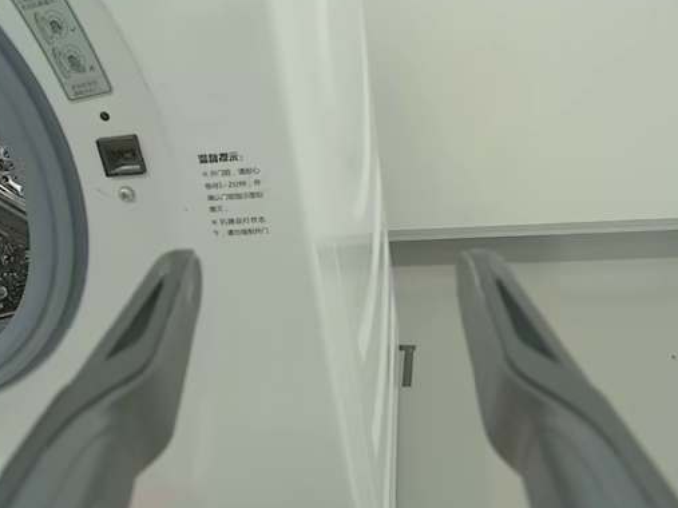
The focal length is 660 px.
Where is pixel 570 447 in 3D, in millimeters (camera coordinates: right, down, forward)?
(26, 22, 75)

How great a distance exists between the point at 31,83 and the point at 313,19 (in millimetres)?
146

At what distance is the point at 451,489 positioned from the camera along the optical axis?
0.698m

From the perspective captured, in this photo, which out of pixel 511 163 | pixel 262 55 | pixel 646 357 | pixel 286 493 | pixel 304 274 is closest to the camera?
pixel 262 55

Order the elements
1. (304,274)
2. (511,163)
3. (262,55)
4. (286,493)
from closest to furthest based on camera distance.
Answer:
(262,55), (304,274), (286,493), (511,163)

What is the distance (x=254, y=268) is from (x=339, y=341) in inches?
2.80

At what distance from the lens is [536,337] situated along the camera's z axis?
95mm

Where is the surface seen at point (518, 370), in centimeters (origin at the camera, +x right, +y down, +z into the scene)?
(2.3, 1.5, 8.7)

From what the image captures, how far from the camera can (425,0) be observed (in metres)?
0.866

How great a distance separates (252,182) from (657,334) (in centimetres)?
73.9

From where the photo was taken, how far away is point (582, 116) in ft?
3.021

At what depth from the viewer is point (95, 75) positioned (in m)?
0.311

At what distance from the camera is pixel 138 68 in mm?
292

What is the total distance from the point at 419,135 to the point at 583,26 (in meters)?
0.252

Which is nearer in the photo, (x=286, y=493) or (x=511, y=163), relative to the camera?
(x=286, y=493)

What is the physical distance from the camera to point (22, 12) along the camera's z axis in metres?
0.300

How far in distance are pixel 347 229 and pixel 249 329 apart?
0.106 meters

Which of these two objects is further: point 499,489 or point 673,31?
point 673,31

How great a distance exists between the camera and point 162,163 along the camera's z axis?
1.076 ft

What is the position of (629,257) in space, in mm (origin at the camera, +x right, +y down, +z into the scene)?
(445, 4, 1046)

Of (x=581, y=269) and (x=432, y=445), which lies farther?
(x=581, y=269)

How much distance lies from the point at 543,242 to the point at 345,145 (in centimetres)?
76.0

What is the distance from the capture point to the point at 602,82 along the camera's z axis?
35.33 inches
